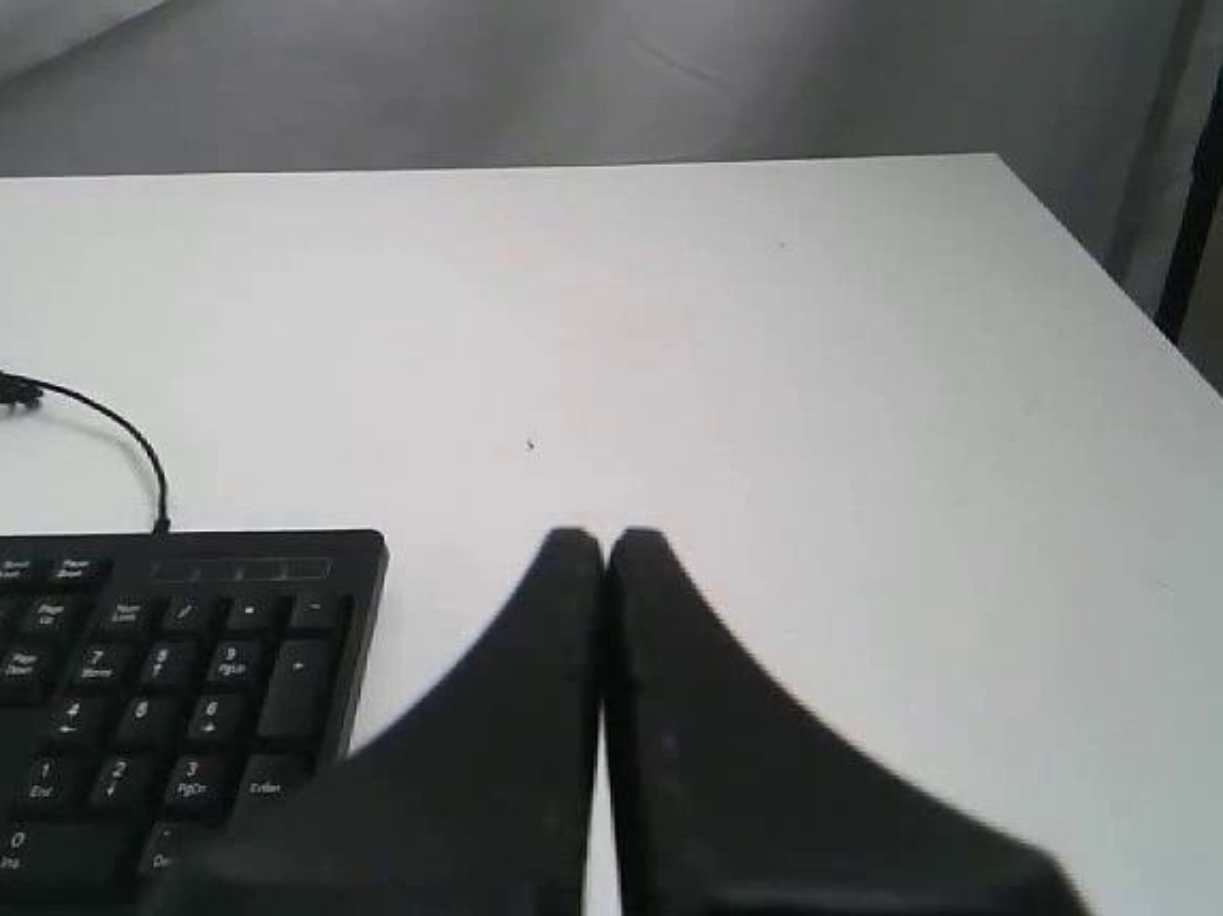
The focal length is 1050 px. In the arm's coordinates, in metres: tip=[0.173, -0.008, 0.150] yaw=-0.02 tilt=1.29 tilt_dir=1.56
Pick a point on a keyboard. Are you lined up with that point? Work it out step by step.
Keyboard: pixel (126, 716)
Where the gripper would land if lowered vertically: below the picture
Error right in the picture ≈ -0.132 m
Error up in the picture ≈ 0.103 m
Picture right, in the arm's axes = (cos(yaw), sin(yaw)) = (cos(-0.02), sin(-0.02)) = (1.000, -0.020)
Picture up, in the arm's axes = (-sin(yaw), cos(yaw)) = (0.020, 1.000)
Move = error right × picture right + error up × picture up = -0.132 × (1.000, -0.020) + 0.103 × (0.020, 1.000) = (-0.130, 0.106) m
New position = tip + move = (0.173, -0.008) + (-0.130, 0.106) = (0.043, 0.098) m
Distance to move = √((-0.130)² + 0.106²) = 0.168 m
Lined up (within 0.02 m)? 0.168 ≥ 0.02, so no
